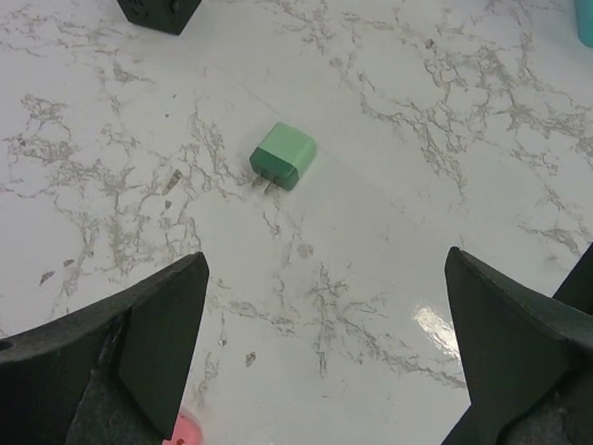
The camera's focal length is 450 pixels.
Any idea how wide the small green adapter at 283,155 is in centimetres? Answer in a sentence.
Answer:
The true width of the small green adapter at 283,155 is 4.2 centimeters.
